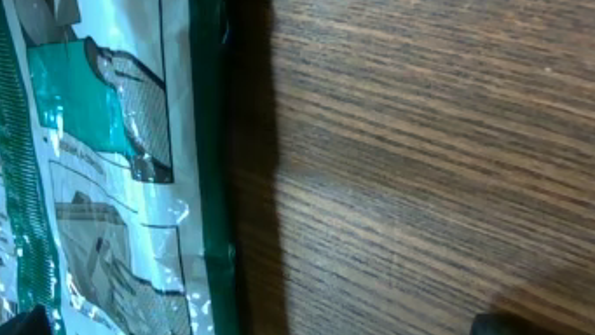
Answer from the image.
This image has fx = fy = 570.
Which is closer to where the photo was taken from, the surface at (309, 293) or the surface at (465, 159)?
the surface at (465, 159)

In three-dimensional space, how far apart are the surface at (53, 302) and the surface at (465, 159), in millimeters?
117 millimeters

Depth of the surface at (241, 114) from the viewer, in millimeters?
112 millimeters

